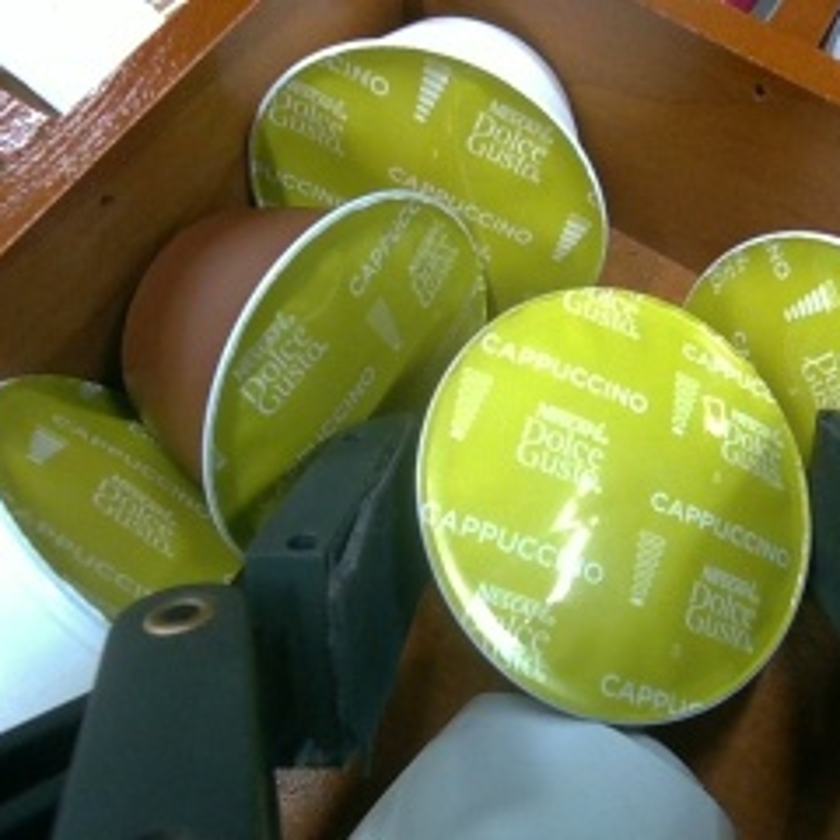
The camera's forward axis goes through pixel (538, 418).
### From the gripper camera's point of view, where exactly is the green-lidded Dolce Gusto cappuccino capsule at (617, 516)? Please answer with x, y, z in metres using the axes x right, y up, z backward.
[0.008, -0.010, -0.079]

